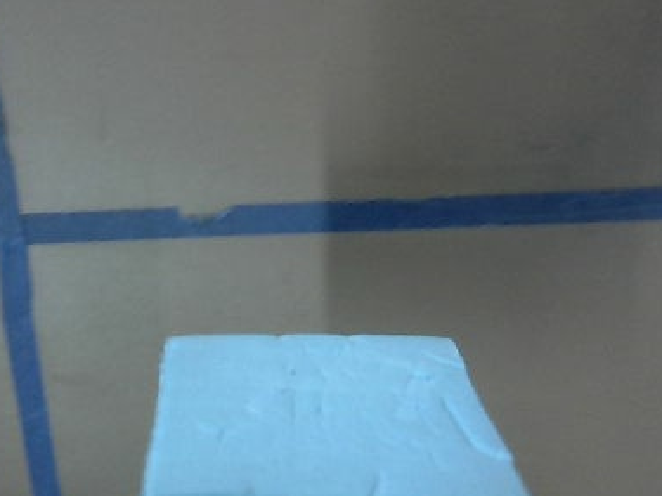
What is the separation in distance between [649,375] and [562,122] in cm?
8.6

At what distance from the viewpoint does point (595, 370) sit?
0.26 metres

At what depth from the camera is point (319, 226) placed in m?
0.24

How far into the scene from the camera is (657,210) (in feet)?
0.80

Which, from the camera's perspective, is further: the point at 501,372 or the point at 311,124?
the point at 501,372

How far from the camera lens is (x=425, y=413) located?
0.15m

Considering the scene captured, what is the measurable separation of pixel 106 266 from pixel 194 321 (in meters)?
0.03

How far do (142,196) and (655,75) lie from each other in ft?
0.49

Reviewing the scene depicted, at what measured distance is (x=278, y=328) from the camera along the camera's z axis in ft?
0.84

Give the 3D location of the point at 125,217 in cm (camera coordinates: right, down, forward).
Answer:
(-6.3, -0.9, 24.3)

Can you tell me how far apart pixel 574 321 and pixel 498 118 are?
68 mm

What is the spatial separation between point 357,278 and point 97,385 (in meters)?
0.09

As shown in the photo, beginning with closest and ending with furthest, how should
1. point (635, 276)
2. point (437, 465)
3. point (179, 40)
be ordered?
point (437, 465), point (179, 40), point (635, 276)

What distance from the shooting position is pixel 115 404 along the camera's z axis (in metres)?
0.26

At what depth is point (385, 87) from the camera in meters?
0.23

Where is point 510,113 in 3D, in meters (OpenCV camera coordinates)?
(0.051, -0.038, 0.235)

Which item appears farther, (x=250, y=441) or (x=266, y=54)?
(x=266, y=54)

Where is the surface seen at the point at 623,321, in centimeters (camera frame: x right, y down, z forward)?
(8.9, 2.2, 25.5)

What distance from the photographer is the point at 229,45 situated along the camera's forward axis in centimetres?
22.8

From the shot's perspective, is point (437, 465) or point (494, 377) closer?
point (437, 465)

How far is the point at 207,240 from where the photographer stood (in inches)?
9.66

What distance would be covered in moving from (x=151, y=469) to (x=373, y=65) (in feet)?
0.46

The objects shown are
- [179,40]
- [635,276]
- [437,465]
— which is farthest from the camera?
[635,276]
